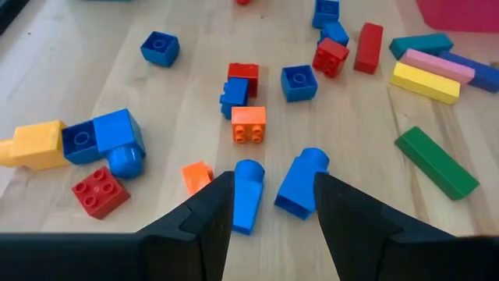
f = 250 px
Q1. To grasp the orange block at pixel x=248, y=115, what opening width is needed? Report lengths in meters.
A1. Probably around 0.030 meters.

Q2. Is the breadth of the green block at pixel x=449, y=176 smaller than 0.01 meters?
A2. nope

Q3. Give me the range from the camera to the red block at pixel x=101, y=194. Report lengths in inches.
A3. I'd say 8.2 inches.

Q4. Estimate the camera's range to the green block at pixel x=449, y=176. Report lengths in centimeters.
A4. I'd estimate 22.9 centimeters.

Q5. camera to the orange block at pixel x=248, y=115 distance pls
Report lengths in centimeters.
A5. That's 23.5 centimeters.

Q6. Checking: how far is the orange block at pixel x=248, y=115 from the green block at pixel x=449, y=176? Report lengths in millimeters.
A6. I get 192 millimeters.

